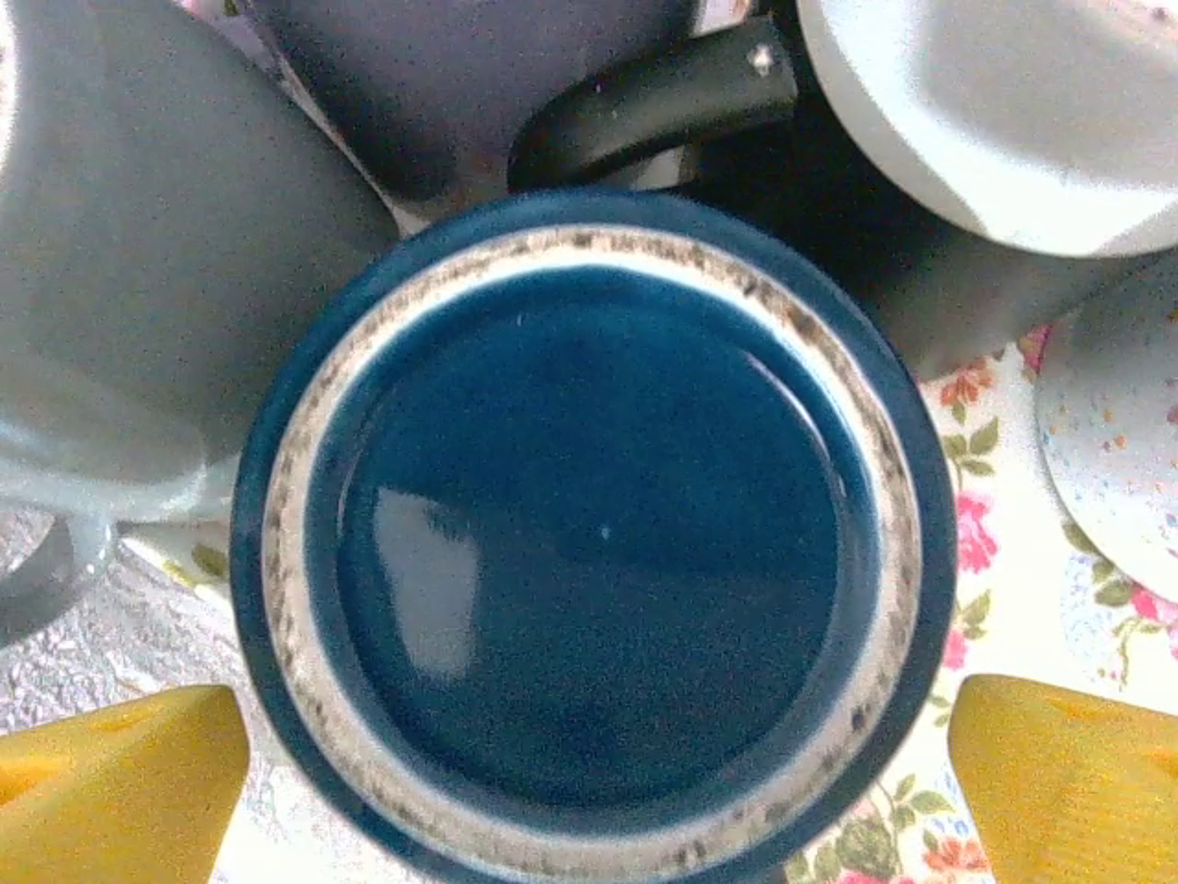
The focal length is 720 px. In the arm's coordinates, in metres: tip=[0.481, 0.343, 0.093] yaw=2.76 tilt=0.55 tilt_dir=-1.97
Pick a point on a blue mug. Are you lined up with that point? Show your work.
Blue mug: pixel (595, 538)
Spot straight below the gripper: (599, 715)
Offset right in the image ≈ -0.001 m
Offset up in the image ≈ 0.023 m
Image right, in the arm's axes = (cos(yaw), sin(yaw)) = (cos(2.76), sin(2.76)) = (-0.928, 0.372)
Image up, in the arm's axes = (-sin(yaw), cos(yaw)) = (-0.372, -0.928)
Move = offset right × image right + offset up × image up = -0.001 × (-0.928, 0.372) + 0.023 × (-0.372, -0.928) = (-0.008, -0.022) m
Goal = tip + move = (0.481, 0.343) + (-0.008, -0.022) = (0.473, 0.321) m
Distance to move = √((-0.008)² + (-0.022)²) = 0.023 m
Lined up (within 0.02 m)? 0.023 ≥ 0.02, so no
